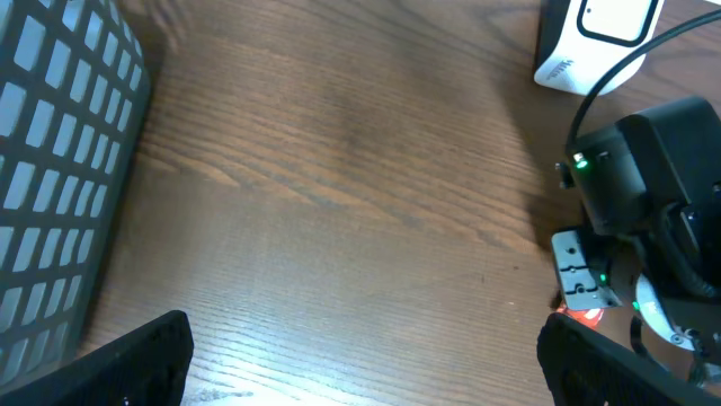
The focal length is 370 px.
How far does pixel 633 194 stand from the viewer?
7.38 inches

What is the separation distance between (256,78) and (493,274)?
12.32 inches

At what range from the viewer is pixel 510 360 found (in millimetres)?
364

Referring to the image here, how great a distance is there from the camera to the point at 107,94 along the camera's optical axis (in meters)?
0.27

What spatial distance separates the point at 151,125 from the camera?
35.3 cm

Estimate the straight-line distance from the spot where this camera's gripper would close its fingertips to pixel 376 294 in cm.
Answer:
26.8

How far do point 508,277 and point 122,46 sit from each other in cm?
39.7

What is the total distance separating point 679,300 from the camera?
17.7cm

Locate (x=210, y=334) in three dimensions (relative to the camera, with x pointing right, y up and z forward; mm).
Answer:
(-142, -121, 337)

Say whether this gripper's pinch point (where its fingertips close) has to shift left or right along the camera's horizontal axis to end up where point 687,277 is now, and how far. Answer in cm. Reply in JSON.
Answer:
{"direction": "right", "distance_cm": 15.3}

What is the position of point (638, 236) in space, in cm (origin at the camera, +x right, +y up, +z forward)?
(14.6, -1.7, 19.2)

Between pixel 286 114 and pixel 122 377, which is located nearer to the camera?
pixel 122 377

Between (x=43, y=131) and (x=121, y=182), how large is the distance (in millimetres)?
137

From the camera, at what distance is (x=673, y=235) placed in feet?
0.57

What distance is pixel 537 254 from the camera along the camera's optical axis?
1.245ft

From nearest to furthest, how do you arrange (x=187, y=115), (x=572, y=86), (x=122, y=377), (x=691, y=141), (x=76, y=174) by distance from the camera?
(x=122, y=377), (x=691, y=141), (x=76, y=174), (x=187, y=115), (x=572, y=86)

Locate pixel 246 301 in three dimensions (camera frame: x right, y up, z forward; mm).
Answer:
(-111, -92, 343)

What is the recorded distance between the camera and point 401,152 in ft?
1.24

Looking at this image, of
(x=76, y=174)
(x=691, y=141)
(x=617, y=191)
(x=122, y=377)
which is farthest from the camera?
(x=76, y=174)

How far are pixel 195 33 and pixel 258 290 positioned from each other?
0.871 ft

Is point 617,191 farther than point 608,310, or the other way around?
point 608,310

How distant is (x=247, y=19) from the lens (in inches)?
14.80

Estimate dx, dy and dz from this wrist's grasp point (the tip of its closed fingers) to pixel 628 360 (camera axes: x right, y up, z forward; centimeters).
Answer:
(5.1, 0.4, -2.7)

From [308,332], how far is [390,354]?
8.2cm

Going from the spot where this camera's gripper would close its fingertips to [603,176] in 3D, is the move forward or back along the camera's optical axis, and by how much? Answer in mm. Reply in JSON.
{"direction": "forward", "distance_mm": 102}

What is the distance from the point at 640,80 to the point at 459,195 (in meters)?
0.26

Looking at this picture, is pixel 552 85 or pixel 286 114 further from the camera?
pixel 552 85
